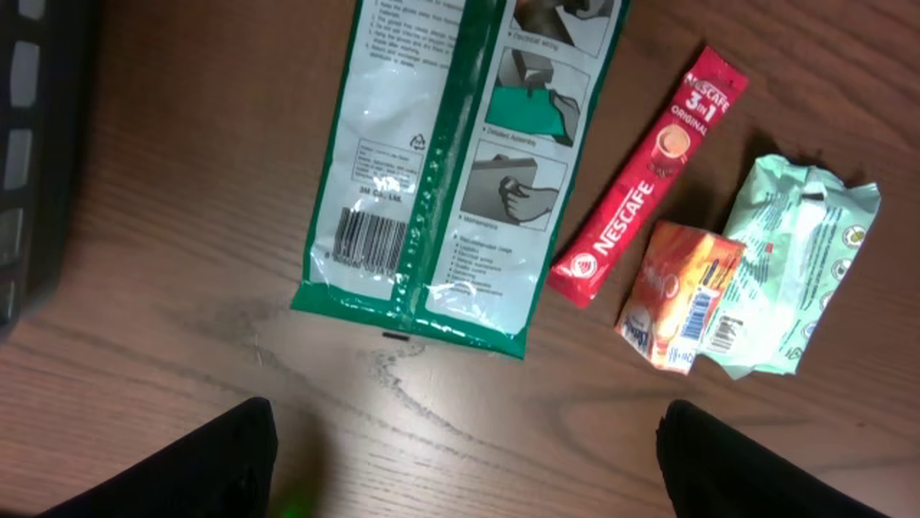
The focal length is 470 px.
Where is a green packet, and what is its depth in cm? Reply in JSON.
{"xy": [475, 74], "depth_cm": 23.7}
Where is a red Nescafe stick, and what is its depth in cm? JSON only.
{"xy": [713, 85], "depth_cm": 25.2}
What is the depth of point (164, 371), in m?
0.282
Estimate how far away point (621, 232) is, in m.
0.266
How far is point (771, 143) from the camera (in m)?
0.270
